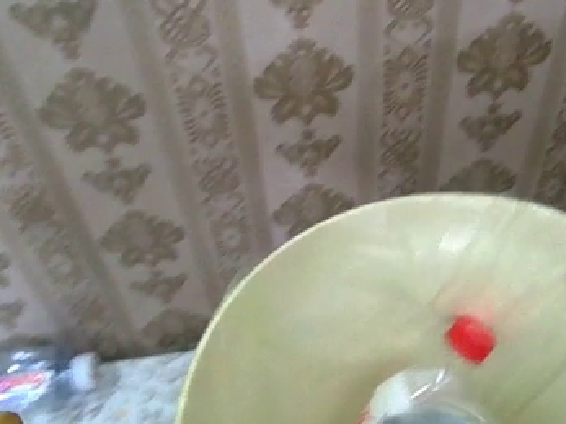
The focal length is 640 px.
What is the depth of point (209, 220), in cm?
51.6
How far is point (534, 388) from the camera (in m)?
0.43
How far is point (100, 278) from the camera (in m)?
0.54
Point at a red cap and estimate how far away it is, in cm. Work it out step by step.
Location: (470, 336)
Edges: (454, 318), (488, 353)
Size in pixels = √((488 - 454)² + (353 - 318)²) = 49 px
Real size ≈ 3.3 cm
Distance from the camera = focal length × real size / size in pixels = 640 × 3.3 / 49 = 43.1 cm
